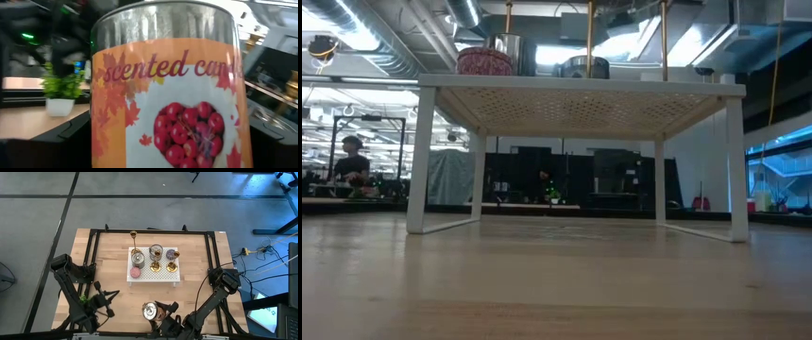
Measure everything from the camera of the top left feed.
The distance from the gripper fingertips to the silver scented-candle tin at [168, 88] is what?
The gap is 5.1 centimetres.
